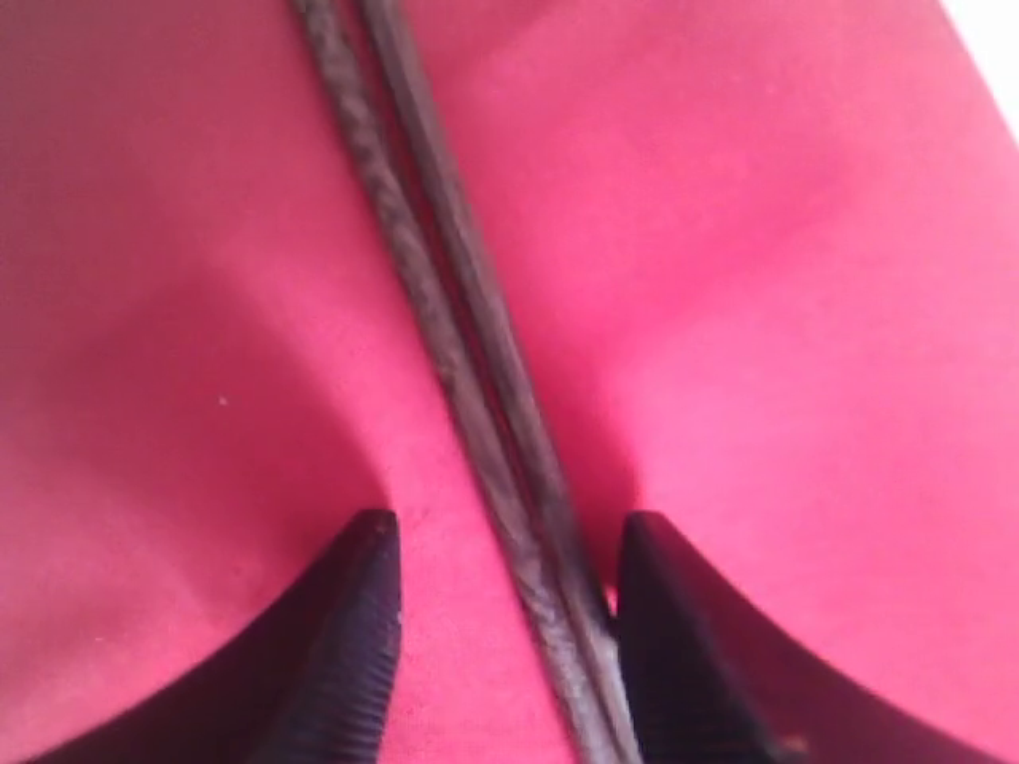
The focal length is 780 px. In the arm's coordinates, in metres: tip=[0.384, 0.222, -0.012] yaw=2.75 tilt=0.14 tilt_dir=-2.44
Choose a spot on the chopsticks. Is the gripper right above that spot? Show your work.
Chopsticks: at (430, 269)
Going straight down, the gripper lands at: (502, 560)
Error right in the image ≈ -0.011 m
Error up in the image ≈ 0.044 m
Image right, in the arm's axes = (cos(yaw), sin(yaw)) = (cos(2.75), sin(2.75)) = (-0.924, 0.382)
Image up, in the arm's axes = (-sin(yaw), cos(yaw)) = (-0.382, -0.924)
Move = error right · image right + error up · image up = -0.011 · (-0.924, 0.382) + 0.044 · (-0.382, -0.924) = (-0.007, -0.045) m
New position = tip + move = (0.384, 0.222) + (-0.007, -0.045) = (0.377, 0.177) m
Distance to move = √((-0.007)² + (-0.045)²) = 0.046 m
Lined up (within 0.02 m)? 0.046 ≥ 0.02, so no
